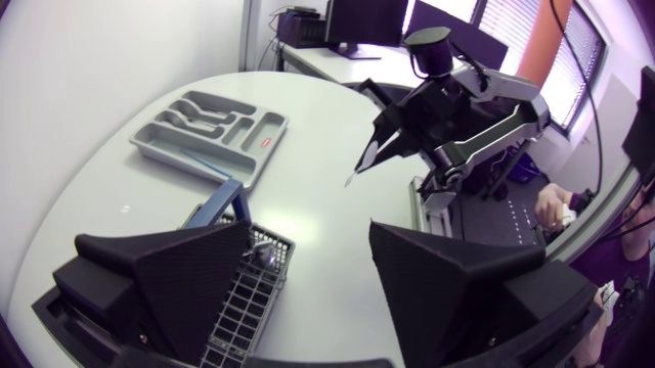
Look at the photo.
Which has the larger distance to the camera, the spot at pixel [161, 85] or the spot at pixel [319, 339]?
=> The spot at pixel [161, 85].
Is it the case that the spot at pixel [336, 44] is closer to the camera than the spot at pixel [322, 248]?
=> No.
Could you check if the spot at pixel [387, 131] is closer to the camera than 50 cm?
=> Yes.
